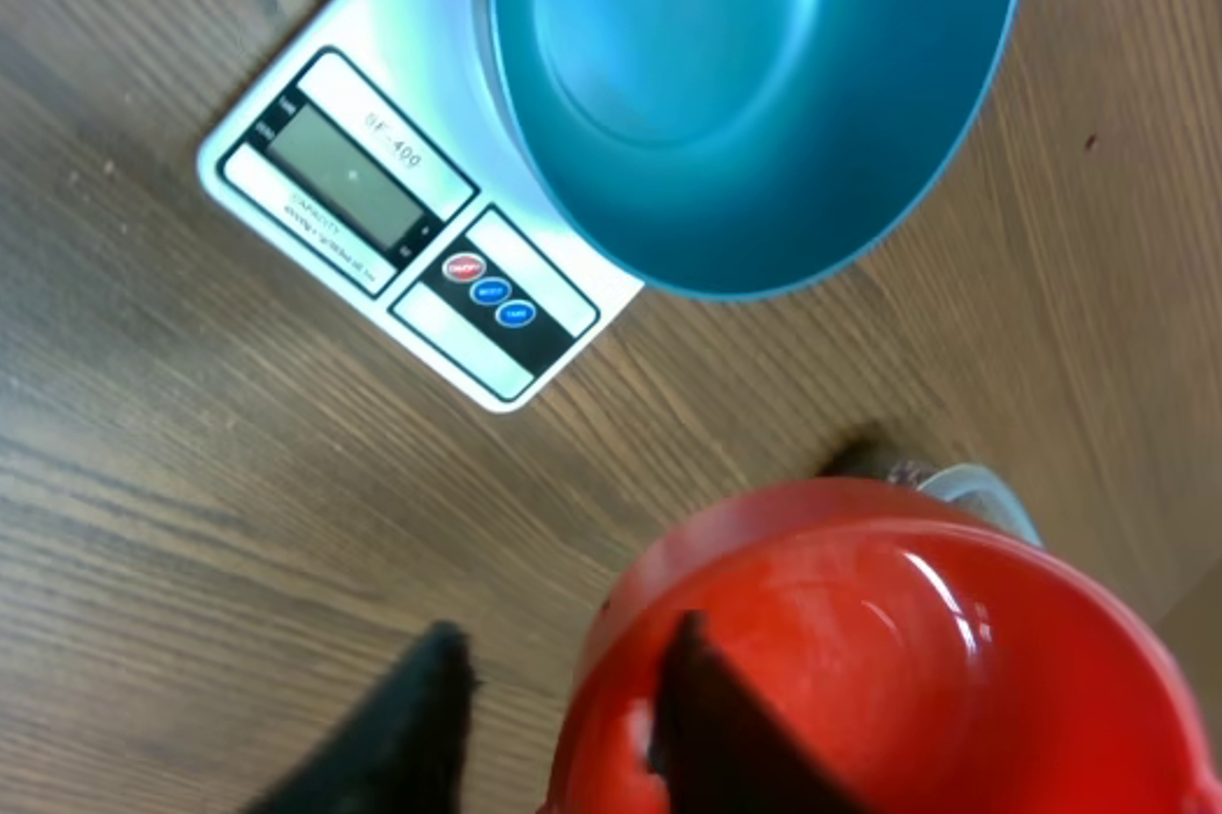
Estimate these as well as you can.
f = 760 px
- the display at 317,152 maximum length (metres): 0.050
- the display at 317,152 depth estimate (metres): 0.243
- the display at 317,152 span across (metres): 0.019
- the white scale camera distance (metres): 0.250
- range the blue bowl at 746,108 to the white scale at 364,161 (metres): 0.138
